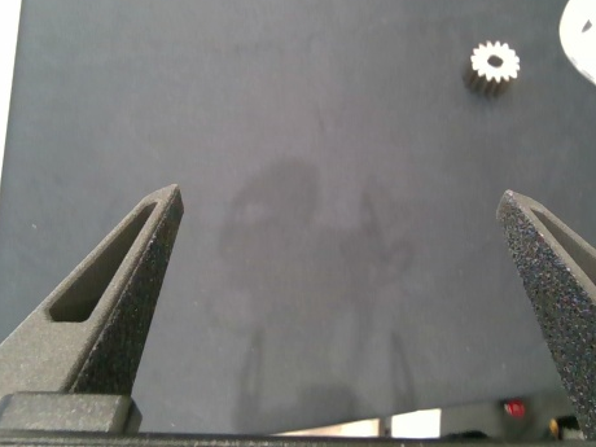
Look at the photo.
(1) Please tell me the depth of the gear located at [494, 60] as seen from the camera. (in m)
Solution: 0.381 m
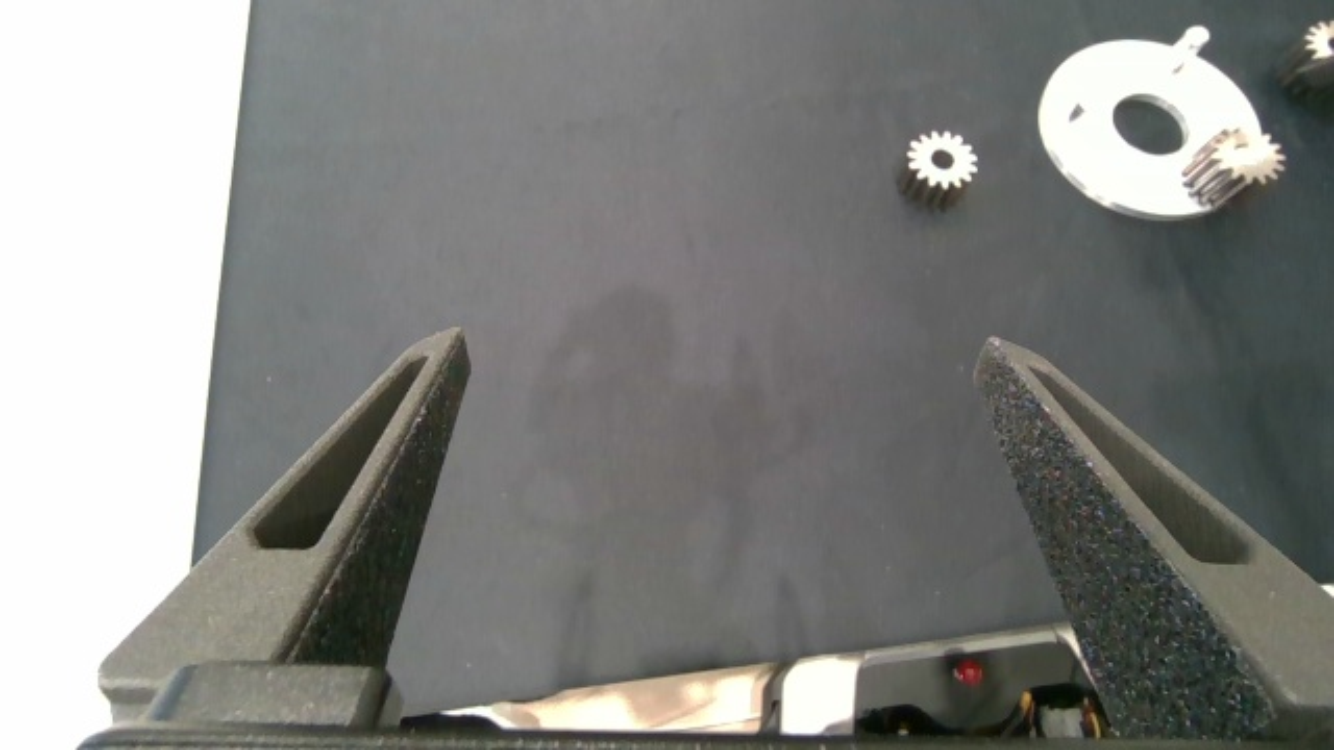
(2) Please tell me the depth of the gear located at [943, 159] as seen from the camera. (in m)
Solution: 0.427 m
